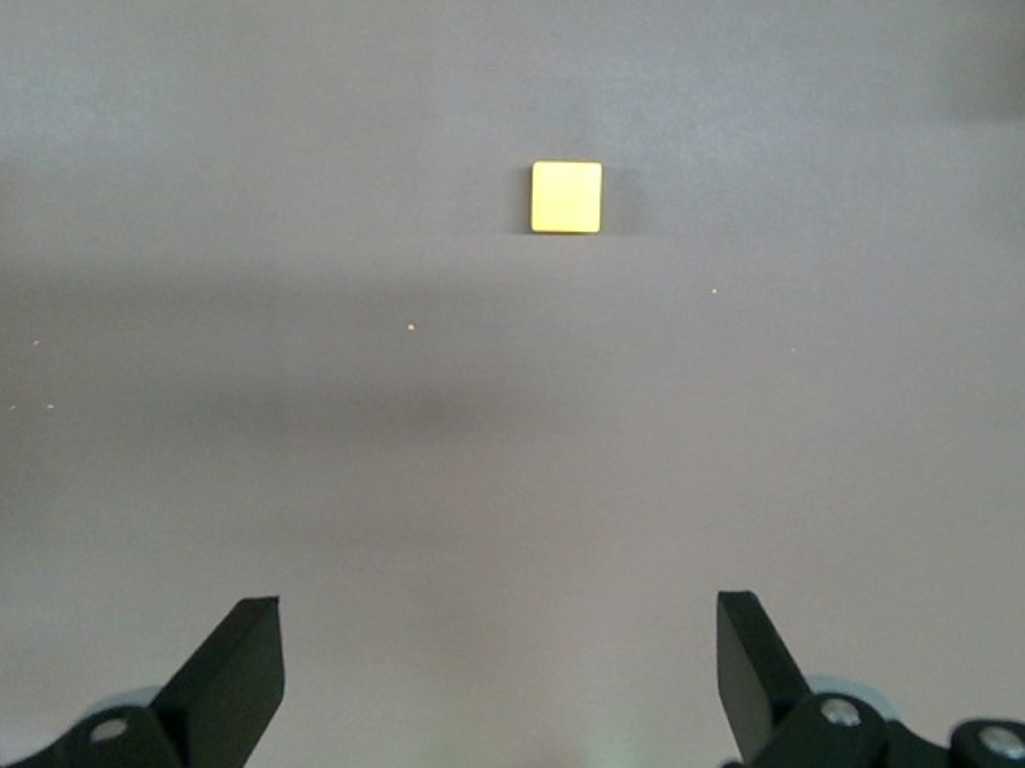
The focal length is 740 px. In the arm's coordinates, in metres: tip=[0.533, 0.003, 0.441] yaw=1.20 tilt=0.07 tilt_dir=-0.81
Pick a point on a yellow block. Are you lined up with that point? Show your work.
Yellow block: at (568, 190)
Spot straight below the gripper: (546, 313)
Error right in the image: about 0.018 m
Error up in the image: about 0.095 m
Image right, in the arm's axes = (cos(yaw), sin(yaw)) = (cos(1.20), sin(1.20)) = (0.362, 0.932)
Image up, in the arm's axes = (-sin(yaw), cos(yaw)) = (-0.932, 0.362)
Move = error right * image right + error up * image up = 0.018 * (0.362, 0.932) + 0.095 * (-0.932, 0.362) = (-0.082, 0.051) m
Target = tip + move = (0.533, 0.003) + (-0.082, 0.051) = (0.451, 0.054) m
Distance to move = sqrt((-0.082)^2 + 0.051^2) = 0.097 m
Lined up (within 0.02 m)? 0.097 >= 0.02, so no
